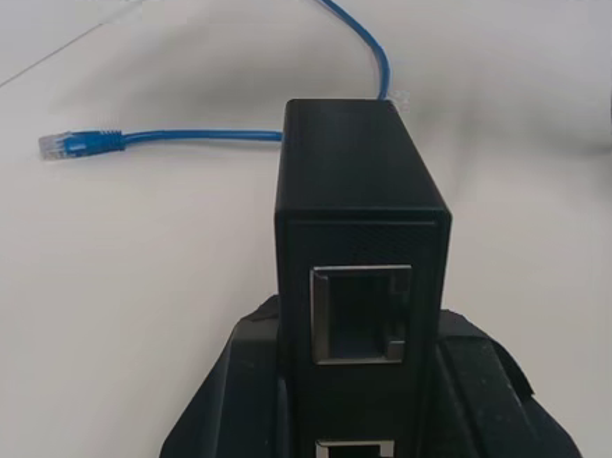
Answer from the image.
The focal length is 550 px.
farthest of the surface at (x=438, y=457) and the surface at (x=50, y=177) ... The surface at (x=50, y=177)
the surface at (x=336, y=389) distance from lens ... 7.0 centimeters
true distance the surface at (x=336, y=389) to the small black box at pixel (x=361, y=284) ... 1.5 centimeters
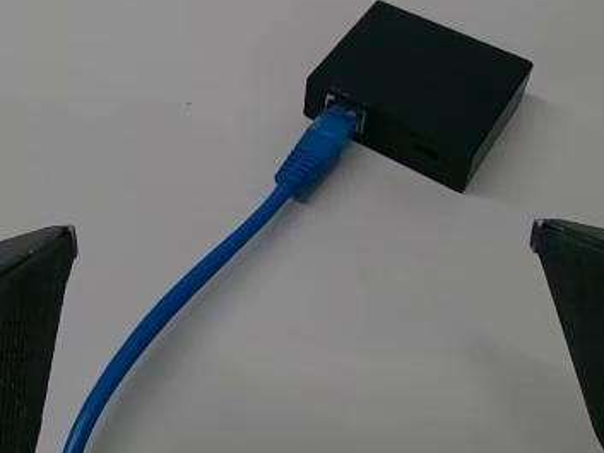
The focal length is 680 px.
farthest of the surface at (x=594, y=272) and the surface at (x=444, y=52) ... The surface at (x=444, y=52)
the small black box at pixel (x=428, y=91) distance from lens ... 19.2 centimeters
true distance the surface at (x=201, y=370) to the surface at (x=539, y=178) ... 11.0 centimeters
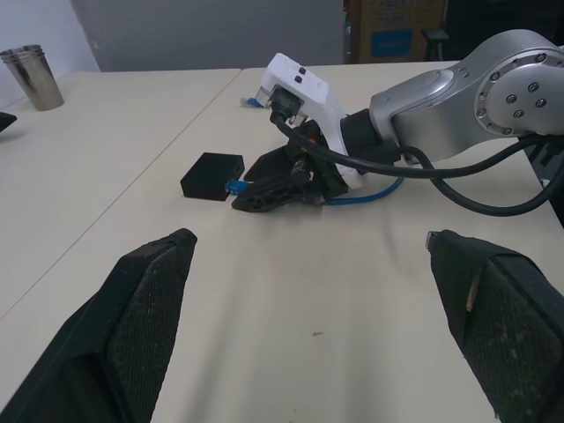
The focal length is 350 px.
farthest of the surface at (x=248, y=352) and the small black box at pixel (x=212, y=174) ... The small black box at pixel (x=212, y=174)
the surface at (x=309, y=181) distance from lens ... 27.6 centimeters
true distance the small black box at pixel (x=212, y=174) to the surface at (x=506, y=295) ... 30.3 centimeters
